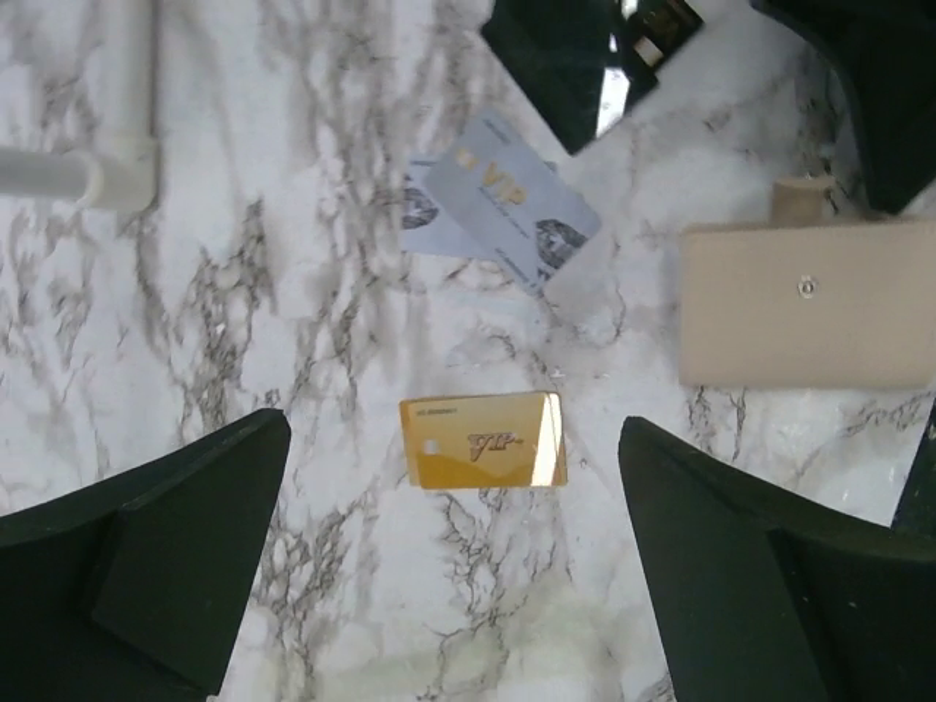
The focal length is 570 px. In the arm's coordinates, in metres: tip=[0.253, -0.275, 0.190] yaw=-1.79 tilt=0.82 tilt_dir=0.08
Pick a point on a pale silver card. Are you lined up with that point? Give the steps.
Pale silver card: at (492, 183)
Where the gripper would land if it went straight down: (557, 361)
Offset right in the image ~ -0.036 m
Offset up in the image ~ 0.096 m
Image right, in the arm's axes = (cos(yaw), sin(yaw)) = (cos(-1.79), sin(-1.79)) = (-0.217, -0.976)
Image up, in the arm's axes = (-sin(yaw), cos(yaw)) = (0.976, -0.217)
Move = offset right * image right + offset up * image up = -0.036 * (-0.217, -0.976) + 0.096 * (0.976, -0.217) = (0.102, 0.014) m
Goal = tip + move = (0.253, -0.275) + (0.102, 0.014) = (0.355, -0.261) m
Distance to move = sqrt(0.102**2 + 0.014**2) = 0.103 m
Lined up (within 0.02 m)? 0.103 >= 0.02, so no
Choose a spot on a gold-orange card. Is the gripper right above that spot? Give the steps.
Gold-orange card: at (483, 439)
Where the gripper would land if it went straight down: (557, 361)
Offset right in the image ~ -0.043 m
Offset up in the image ~ -0.047 m
Image right, in the arm's axes = (cos(yaw), sin(yaw)) = (cos(-1.79), sin(-1.79)) = (-0.217, -0.976)
Image up, in the arm's axes = (-sin(yaw), cos(yaw)) = (0.976, -0.217)
Move = offset right * image right + offset up * image up = -0.043 * (-0.217, -0.976) + (-0.047) * (0.976, -0.217) = (-0.037, 0.052) m
Goal = tip + move = (0.253, -0.275) + (-0.037, 0.052) = (0.216, -0.223) m
Distance to move = sqrt((-0.037)**2 + 0.052**2) = 0.064 m
Lined up (within 0.02 m)? 0.064 >= 0.02, so no
